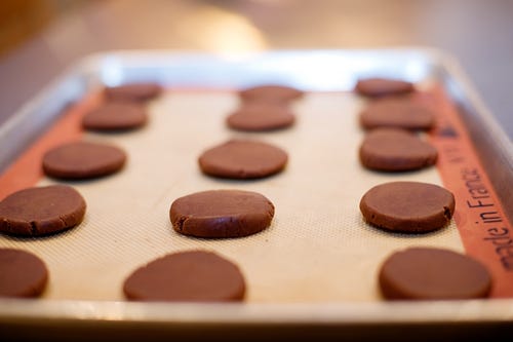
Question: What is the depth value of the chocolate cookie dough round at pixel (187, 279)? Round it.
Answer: approx. 44 centimetres

